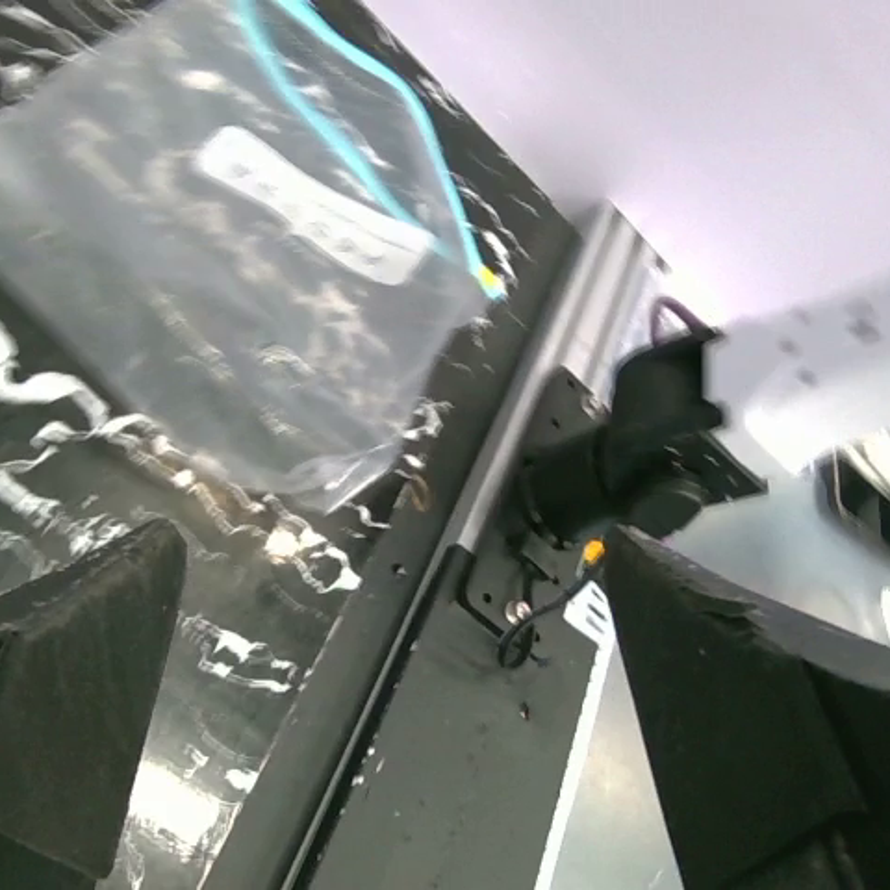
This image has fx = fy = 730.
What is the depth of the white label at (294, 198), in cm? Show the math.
True size ≈ 12.9 cm
Endpoints: (203, 147), (415, 265)
Size in the image = √((415 - 203)² + (265 - 147)²) = 243 px
Distance = focal length · true size / size in the image = 730 · 12.9 / 243 = 38.8 cm
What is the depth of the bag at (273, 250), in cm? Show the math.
True size ≈ 25.9 cm
Endpoints: (74, 59), (420, 392)
Size in the image = √((420 - 74)² + (392 - 59)²) = 480 px
Distance = focal length · true size / size in the image = 730 · 25.9 / 480 = 39.4 cm
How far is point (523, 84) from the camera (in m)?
0.588
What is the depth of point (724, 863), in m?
0.096
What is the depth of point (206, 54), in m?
0.432
